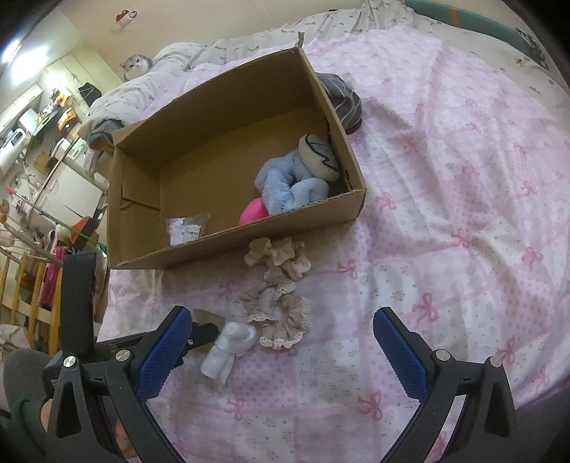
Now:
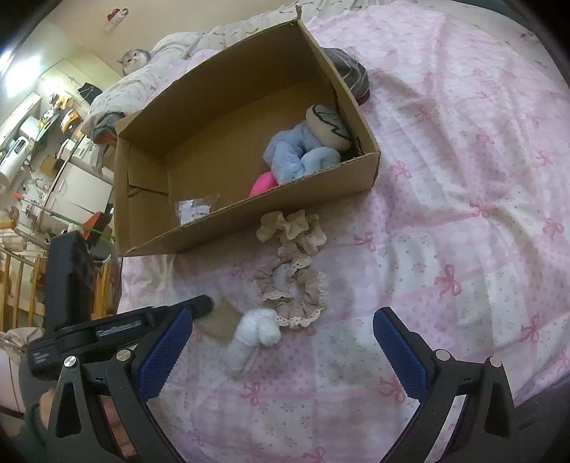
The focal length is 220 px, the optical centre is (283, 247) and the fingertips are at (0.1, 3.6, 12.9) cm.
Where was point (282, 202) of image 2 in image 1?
[271, 229]
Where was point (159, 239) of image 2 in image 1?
[151, 256]
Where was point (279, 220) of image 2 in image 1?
[267, 246]
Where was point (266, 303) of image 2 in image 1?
[251, 324]
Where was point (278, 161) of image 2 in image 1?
[269, 188]
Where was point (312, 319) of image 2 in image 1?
[295, 341]
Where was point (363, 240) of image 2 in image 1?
[346, 268]
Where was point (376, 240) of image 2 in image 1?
[358, 269]
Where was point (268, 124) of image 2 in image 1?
[262, 148]
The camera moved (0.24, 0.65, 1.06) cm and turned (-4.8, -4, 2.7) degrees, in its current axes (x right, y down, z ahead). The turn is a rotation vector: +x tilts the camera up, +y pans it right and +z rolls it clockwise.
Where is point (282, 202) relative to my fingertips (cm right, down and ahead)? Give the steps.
In image 1: (271, 229)
Lens distortion: small
Corrected for the turn = (271, 229) rotated by (4.8, 4, -2.7) degrees = (285, 211)
Disparity in y = 211 - 202 = 9 px, too small to triangulate
Depth ~ 17.6 cm
Right of the camera = (x - centre x) * depth / focal length = (282 - 283) * 17.6 / 220 = -0.1 cm
Down from the camera = (y - centre y) * depth / focal length = (202 - 247) * 17.6 / 220 = -3.6 cm
From the fingertips = (right, down, depth) - fingertips = (-0.1, -3.6, 17.6) - (0.1, 3.6, 12.9) = (-0.2, -7.2, 4.7) cm
If I closed now, would that point be between the fingertips? no
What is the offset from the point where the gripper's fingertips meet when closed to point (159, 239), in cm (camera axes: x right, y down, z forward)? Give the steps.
In image 1: (151, 256)
Lens distortion: too large to triangulate
Depth ~ 18.8 cm
Right of the camera ~ -11.9 cm
Down from the camera ~ -0.7 cm
From the fingertips = (right, down, depth) - fingertips = (-11.9, -0.7, 18.8) - (0.1, 3.6, 12.9) = (-12.0, -4.3, 5.9) cm
If I closed now, would that point be between the fingertips? no
